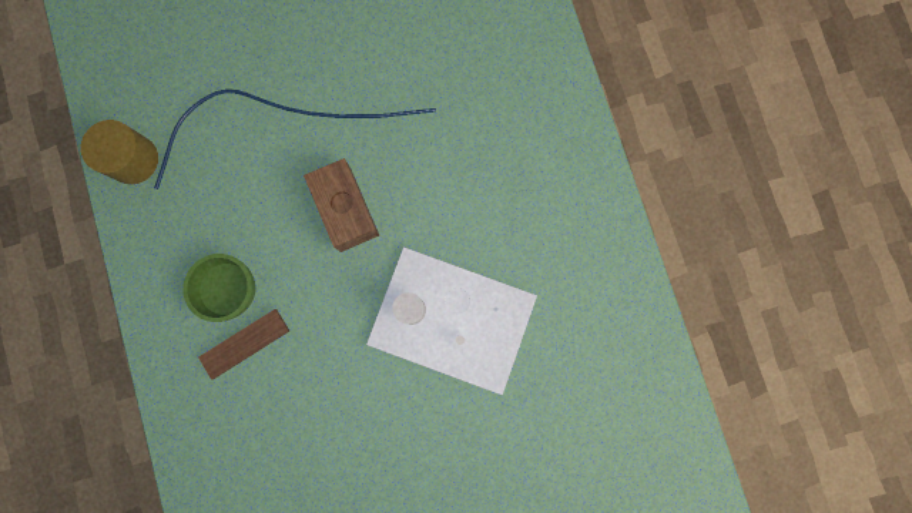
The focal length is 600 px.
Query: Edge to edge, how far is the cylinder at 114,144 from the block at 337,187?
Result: approx. 19 cm
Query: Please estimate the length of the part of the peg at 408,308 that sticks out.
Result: approx. 5 cm
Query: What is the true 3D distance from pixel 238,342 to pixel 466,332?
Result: approx. 26 cm
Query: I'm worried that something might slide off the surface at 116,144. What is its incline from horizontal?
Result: approx. 0 deg
